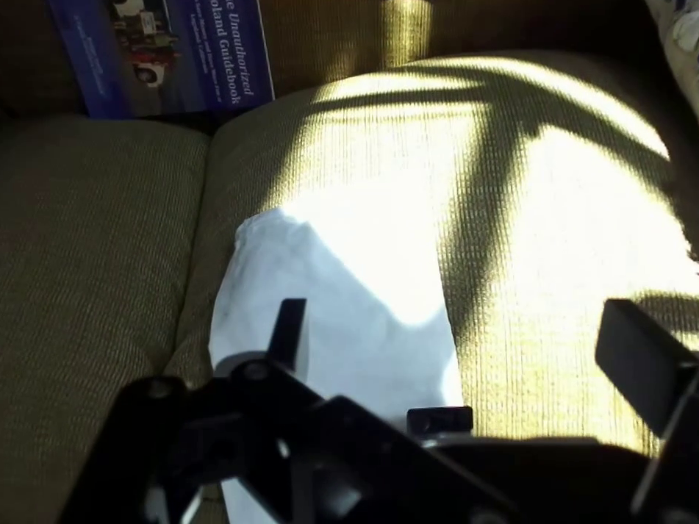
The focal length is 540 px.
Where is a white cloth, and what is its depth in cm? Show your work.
Position in the image: (339, 249)
Opposite edges: (210, 341), (442, 296)
Apparent size = sqrt((442 - 210)^2 + (341 - 296)^2) = 236 px
True size ≈ 17.8 cm
Depth = focal length * true size / apparent size = 540 * 17.8 / 236 = 40.7 cm
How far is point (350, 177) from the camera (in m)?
0.476
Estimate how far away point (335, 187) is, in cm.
47.1
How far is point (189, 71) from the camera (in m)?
0.638
